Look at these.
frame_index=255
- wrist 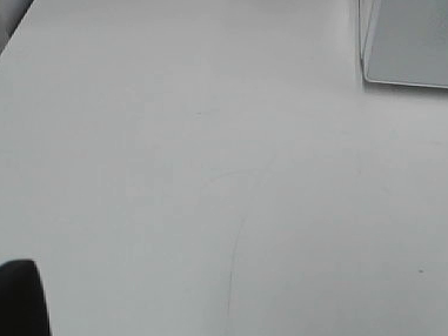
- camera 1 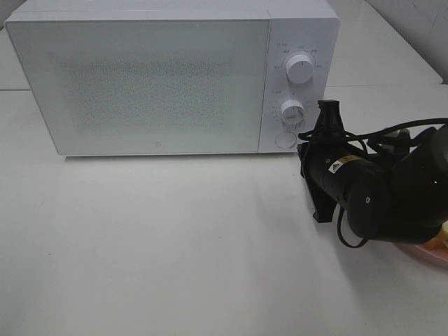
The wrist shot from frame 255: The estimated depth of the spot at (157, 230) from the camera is 43.8 centimeters.
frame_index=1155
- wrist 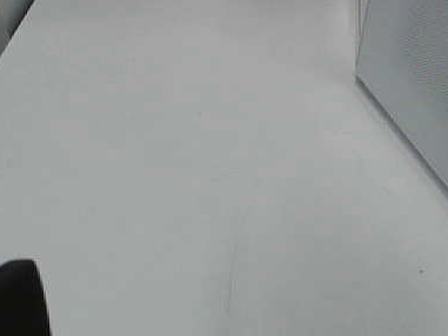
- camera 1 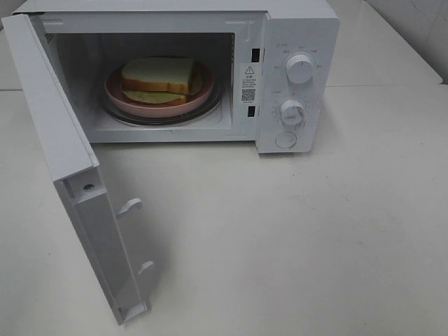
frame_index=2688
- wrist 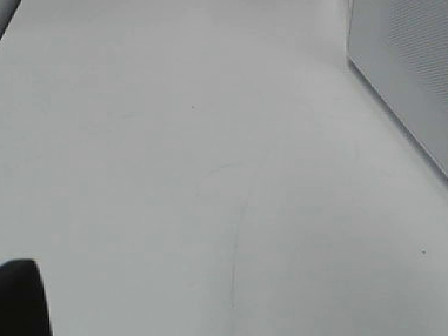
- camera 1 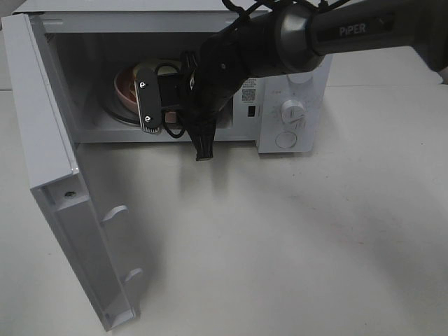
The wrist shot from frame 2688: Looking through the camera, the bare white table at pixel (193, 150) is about 49.5 centimeters away.
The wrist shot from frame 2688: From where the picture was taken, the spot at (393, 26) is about 44.6 centimeters away.
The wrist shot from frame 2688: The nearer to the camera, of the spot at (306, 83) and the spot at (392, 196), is the spot at (392, 196).
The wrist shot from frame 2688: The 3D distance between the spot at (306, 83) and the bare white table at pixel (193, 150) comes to 13.0 centimeters.
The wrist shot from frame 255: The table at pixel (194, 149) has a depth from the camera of 49.3 centimeters.
